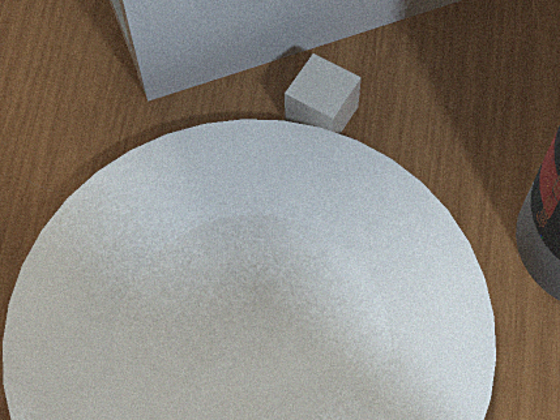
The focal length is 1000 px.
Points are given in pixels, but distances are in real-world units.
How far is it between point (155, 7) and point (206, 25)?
1.50 inches

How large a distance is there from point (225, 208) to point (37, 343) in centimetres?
12.6

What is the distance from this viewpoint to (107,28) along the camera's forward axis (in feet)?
2.065

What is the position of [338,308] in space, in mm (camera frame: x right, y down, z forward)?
(32, 53, 542)

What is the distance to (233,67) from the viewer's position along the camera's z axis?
1.994ft

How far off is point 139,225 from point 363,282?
12.8 centimetres

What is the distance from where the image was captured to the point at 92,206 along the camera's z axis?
21.98 inches

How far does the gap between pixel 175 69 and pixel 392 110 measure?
0.426 feet

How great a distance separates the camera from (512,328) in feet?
1.771

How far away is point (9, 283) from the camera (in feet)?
1.823

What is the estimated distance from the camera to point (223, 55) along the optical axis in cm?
59.4

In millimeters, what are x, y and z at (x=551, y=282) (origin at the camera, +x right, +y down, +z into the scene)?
(147, 39, 537)

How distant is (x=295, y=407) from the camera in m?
0.518

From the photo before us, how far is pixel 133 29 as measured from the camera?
21.39 inches

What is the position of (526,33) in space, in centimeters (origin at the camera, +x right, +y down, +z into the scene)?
(15.4, -11.0, 62.5)

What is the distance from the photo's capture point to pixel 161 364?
530 millimetres
